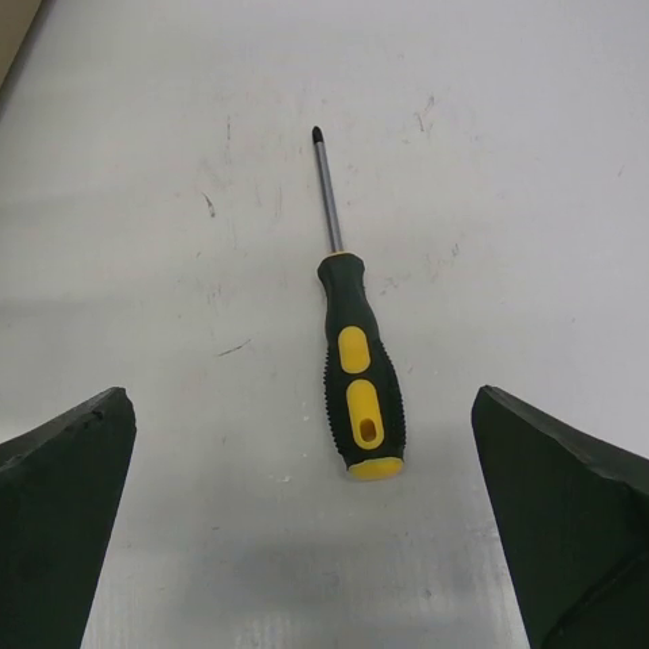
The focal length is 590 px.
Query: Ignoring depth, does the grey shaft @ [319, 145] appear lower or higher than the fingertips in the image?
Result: higher
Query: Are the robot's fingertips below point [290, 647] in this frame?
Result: no
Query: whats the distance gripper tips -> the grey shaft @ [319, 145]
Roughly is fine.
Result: 147 millimetres
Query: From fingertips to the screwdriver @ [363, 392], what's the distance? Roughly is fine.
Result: 44 millimetres
